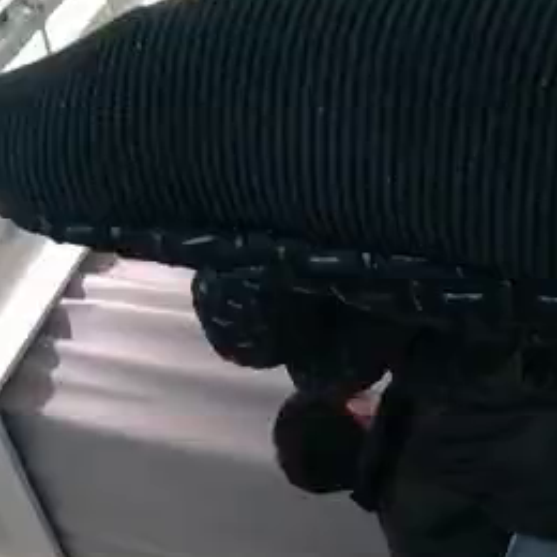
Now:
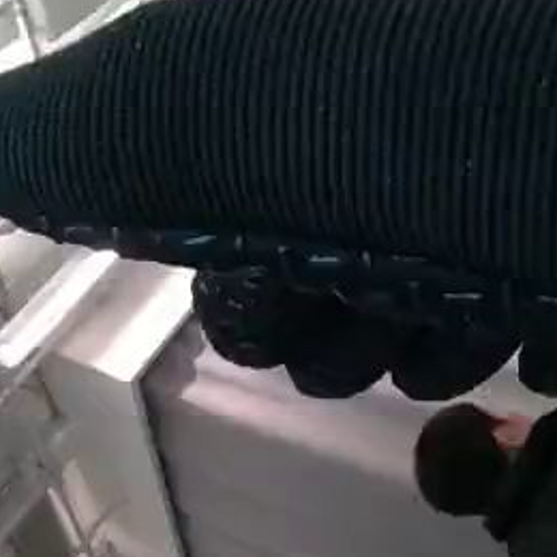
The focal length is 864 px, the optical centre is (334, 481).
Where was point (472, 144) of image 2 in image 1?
on the gripper
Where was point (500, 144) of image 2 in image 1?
on the gripper
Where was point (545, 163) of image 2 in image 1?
on the gripper
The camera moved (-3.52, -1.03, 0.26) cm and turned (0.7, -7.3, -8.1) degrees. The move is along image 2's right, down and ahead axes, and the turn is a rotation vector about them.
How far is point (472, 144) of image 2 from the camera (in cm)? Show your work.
Same point in image 1: it moves with the camera, so can't triangulate
Estimated depth: about 6.1 cm
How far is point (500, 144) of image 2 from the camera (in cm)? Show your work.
Same point in image 1: it moves with the camera, so can't triangulate
Estimated depth: about 6.1 cm
